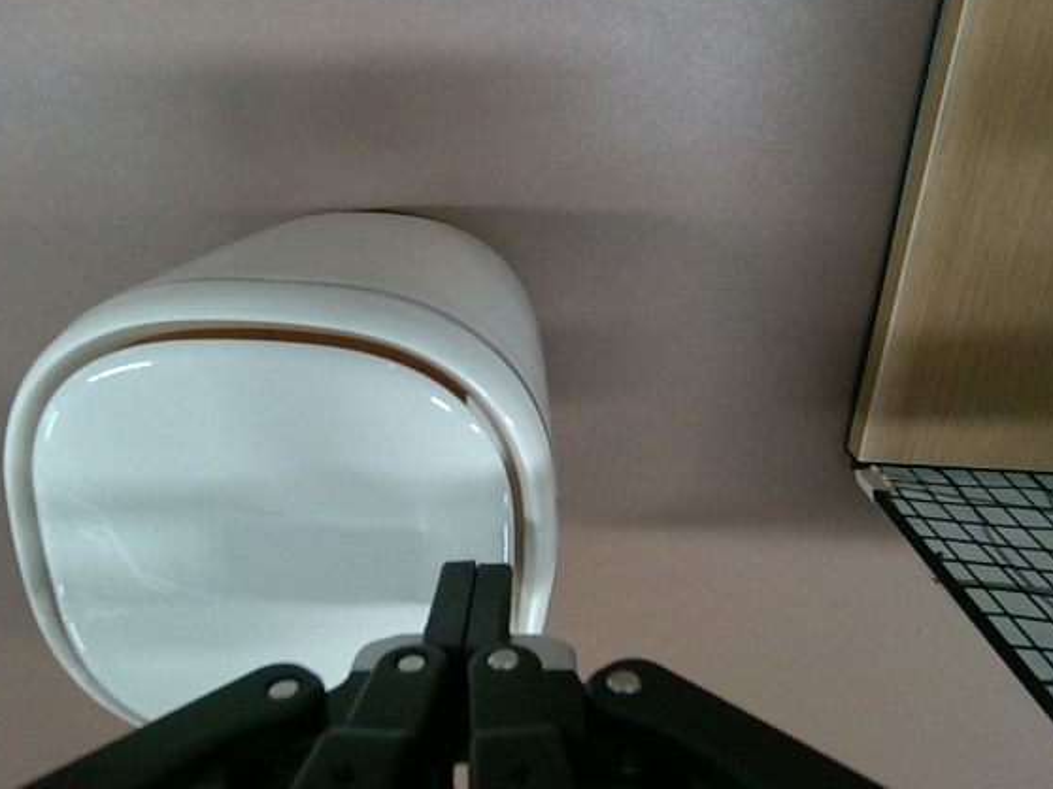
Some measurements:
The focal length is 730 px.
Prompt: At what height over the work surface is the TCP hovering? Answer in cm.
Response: 15.3

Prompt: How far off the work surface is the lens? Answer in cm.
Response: 28.0

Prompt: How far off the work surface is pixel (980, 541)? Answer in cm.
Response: 5.9

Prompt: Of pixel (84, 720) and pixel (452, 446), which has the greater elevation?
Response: pixel (452, 446)

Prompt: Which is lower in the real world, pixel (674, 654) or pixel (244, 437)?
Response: pixel (674, 654)

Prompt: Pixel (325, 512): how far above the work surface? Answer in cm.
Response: 13.7

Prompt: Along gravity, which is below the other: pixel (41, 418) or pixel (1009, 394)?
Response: pixel (1009, 394)

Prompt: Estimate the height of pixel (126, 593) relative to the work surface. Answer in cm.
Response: 13.7

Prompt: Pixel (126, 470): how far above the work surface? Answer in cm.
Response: 13.7

